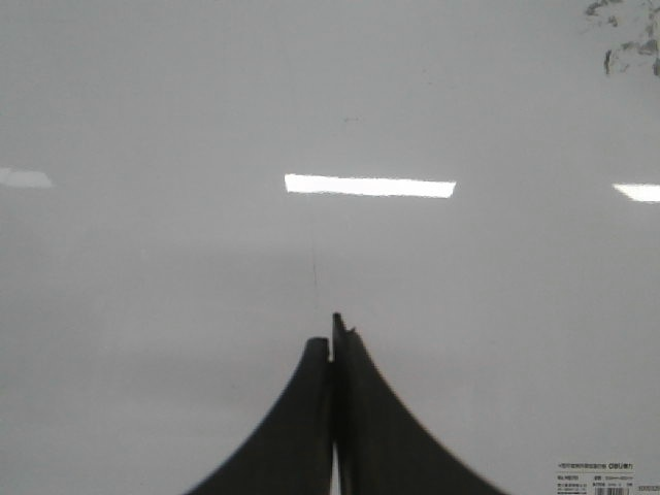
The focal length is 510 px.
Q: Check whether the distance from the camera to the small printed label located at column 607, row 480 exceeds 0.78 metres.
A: Nope.
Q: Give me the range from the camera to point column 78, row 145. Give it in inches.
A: Roughly 12.2 inches.
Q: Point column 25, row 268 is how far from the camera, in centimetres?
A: Roughly 31.0 centimetres.
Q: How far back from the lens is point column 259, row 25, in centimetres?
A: Roughly 30.9 centimetres.
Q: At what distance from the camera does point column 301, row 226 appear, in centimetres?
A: Roughly 30.9 centimetres.
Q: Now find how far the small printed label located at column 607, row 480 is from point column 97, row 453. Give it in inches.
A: Roughly 12.6 inches.
